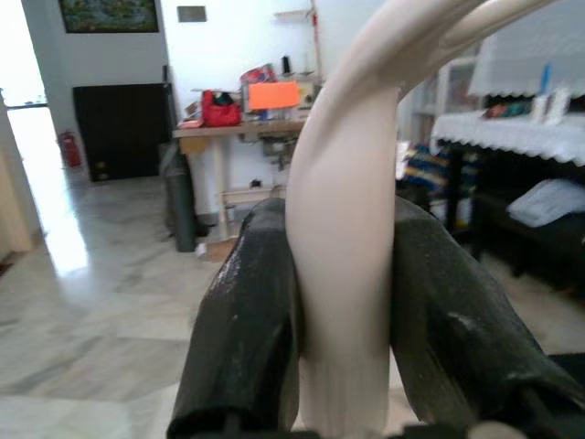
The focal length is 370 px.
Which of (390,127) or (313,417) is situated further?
(313,417)

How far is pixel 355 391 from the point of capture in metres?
0.08

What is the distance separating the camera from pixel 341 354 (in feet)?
0.24

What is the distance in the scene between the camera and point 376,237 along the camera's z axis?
0.215 ft

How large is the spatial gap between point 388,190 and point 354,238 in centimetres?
1.0

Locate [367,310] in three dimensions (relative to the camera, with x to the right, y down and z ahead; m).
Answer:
(0.014, 0.019, 0.070)

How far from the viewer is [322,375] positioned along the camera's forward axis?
78 mm

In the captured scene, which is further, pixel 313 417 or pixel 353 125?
pixel 313 417

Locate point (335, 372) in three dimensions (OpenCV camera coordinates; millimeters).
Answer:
(9, 34, 76)

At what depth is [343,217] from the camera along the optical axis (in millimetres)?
63

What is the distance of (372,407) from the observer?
0.268 feet

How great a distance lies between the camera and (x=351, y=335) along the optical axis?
7.2 centimetres

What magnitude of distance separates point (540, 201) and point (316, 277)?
4.390ft

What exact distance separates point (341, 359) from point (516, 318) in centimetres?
3.3

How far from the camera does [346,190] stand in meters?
0.06

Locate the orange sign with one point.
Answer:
(273,94)

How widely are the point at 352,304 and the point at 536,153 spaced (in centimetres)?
139.4
